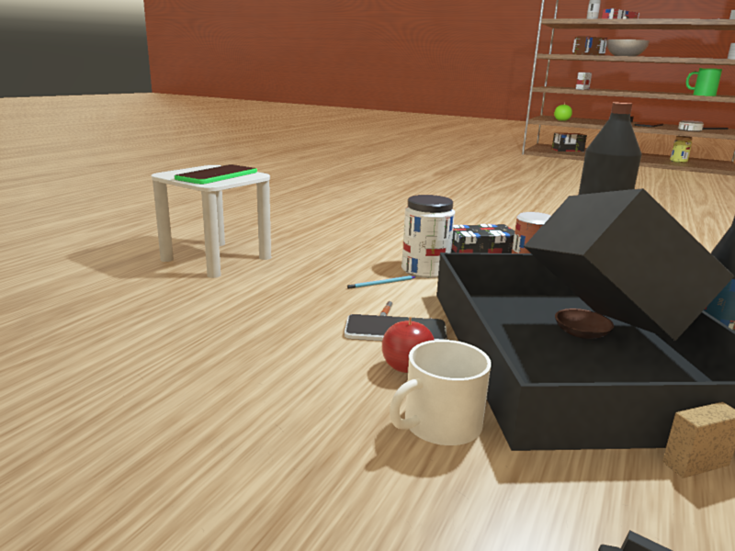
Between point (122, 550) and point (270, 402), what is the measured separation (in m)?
0.220

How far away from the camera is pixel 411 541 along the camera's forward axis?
1.475ft

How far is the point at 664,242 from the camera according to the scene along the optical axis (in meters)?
0.626

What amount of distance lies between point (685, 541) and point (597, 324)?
39.8cm

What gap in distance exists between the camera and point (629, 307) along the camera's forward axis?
660 mm

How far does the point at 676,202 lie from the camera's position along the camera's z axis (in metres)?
1.680

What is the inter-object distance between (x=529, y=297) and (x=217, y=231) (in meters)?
0.536

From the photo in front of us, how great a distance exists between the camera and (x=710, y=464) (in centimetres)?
53.8

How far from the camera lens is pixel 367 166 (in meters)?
2.068

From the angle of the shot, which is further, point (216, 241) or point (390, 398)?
point (216, 241)

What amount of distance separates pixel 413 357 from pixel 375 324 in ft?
0.693

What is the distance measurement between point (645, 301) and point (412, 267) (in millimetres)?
440

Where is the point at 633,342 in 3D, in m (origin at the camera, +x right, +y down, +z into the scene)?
(0.374, 0.095, 0.788)

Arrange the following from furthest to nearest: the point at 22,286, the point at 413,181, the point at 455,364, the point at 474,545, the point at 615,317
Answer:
the point at 413,181 > the point at 22,286 > the point at 615,317 > the point at 455,364 > the point at 474,545

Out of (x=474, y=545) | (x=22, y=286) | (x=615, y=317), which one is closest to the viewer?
(x=474, y=545)

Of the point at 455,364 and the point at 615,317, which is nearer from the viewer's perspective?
the point at 455,364

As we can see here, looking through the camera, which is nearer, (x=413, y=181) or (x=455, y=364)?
(x=455, y=364)

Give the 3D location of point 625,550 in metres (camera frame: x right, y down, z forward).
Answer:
(0.148, 0.158, 0.322)

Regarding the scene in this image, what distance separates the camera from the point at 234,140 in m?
2.610

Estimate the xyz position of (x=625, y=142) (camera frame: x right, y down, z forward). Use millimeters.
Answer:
(418, -215, 908)

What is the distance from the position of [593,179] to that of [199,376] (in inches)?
27.43

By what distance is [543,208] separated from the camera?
5.054ft

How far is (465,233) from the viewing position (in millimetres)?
1001
